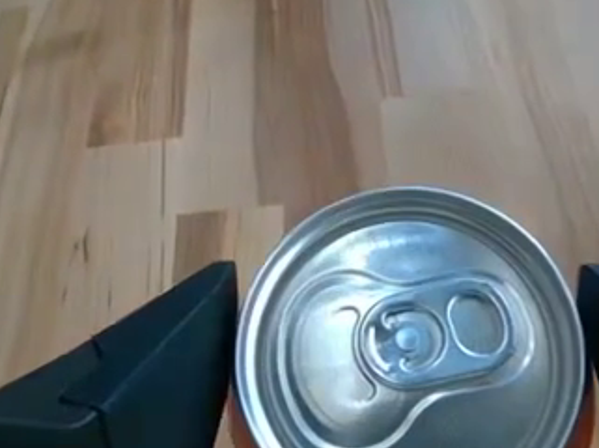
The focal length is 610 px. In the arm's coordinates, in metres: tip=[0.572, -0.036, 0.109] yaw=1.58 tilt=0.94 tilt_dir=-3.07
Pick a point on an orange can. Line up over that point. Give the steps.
Orange can: at (407, 350)
Spot straight below the gripper: (424, 288)
Gap right in the picture ≈ -0.004 m
Gap up in the picture ≈ -0.014 m
Picture right, in the arm's axes = (cos(yaw), sin(yaw)) = (cos(1.58), sin(1.58)) = (-0.009, 1.000)
Picture up, in the arm's axes = (-sin(yaw), cos(yaw)) = (-1.000, -0.009)
Move = gap right × picture right + gap up × picture up = -0.004 × (-0.009, 1.000) + (-0.014) × (-1.000, -0.009) = (0.014, -0.004) m
New position = tip + move = (0.572, -0.036) + (0.014, -0.004) = (0.586, -0.040) m
Length of the move = √(0.014² + (-0.004)²) = 0.015 m
Lined up already (within 0.02 m)? 0.015 < 0.02, so yes
